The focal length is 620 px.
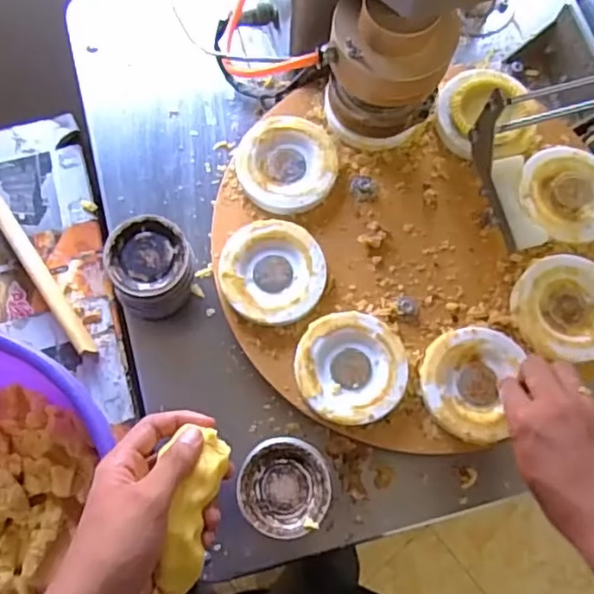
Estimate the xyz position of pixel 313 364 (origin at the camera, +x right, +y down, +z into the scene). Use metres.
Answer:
(0.015, 0.061, 0.557)

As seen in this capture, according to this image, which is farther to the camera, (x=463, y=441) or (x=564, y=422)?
(x=463, y=441)

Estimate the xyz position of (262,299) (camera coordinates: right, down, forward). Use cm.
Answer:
(-3.2, 0.2, 57.7)

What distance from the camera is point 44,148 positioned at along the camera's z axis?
73.1 cm

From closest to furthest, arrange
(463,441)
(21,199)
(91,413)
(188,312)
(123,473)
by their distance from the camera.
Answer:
(123,473) → (91,413) → (463,441) → (188,312) → (21,199)

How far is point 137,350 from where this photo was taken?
61.6 centimetres

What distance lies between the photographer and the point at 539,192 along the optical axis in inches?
24.32

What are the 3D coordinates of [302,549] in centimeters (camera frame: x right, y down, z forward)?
(0.5, 23.5, 58.3)

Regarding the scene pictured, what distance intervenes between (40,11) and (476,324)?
2.719 ft

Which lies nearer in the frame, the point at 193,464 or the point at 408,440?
the point at 193,464

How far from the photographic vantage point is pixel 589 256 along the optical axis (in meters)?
0.62

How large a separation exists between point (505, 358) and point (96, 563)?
0.38 metres

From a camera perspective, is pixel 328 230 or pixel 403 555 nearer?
pixel 328 230

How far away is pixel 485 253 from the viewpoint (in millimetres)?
614

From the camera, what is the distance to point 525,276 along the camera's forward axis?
0.59 m

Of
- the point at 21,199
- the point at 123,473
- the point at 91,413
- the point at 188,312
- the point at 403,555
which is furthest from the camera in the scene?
the point at 403,555

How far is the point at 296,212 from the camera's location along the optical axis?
0.61m

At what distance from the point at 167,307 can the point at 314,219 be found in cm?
16.8

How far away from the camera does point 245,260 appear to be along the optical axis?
0.58 meters

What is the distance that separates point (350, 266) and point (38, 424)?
33.2 cm

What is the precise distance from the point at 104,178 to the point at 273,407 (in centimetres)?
30.4

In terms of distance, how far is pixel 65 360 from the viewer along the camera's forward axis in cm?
66.8

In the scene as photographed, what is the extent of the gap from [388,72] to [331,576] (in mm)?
1063
